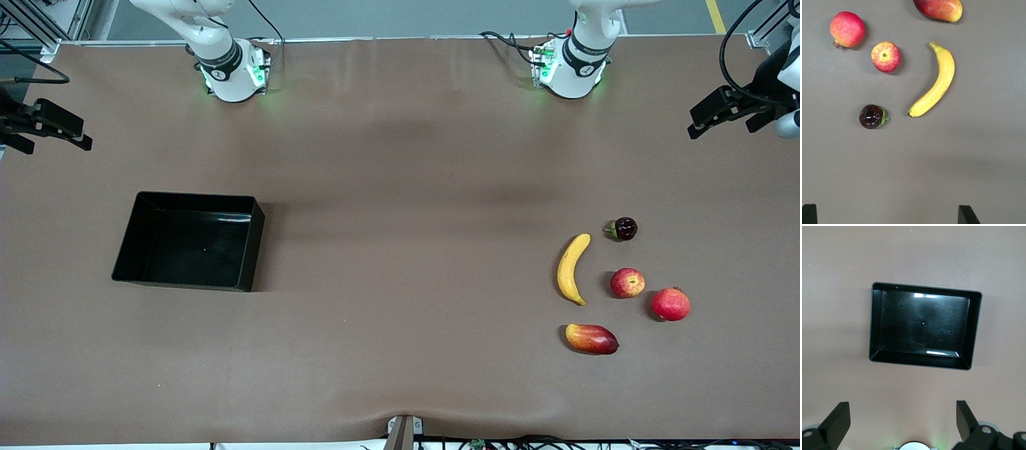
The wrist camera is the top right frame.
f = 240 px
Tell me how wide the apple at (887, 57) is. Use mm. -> 67 mm
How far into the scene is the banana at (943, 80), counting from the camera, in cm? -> 57.7 cm
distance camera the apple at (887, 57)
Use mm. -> 547 mm
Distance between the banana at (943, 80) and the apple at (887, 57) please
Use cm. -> 14.4 cm
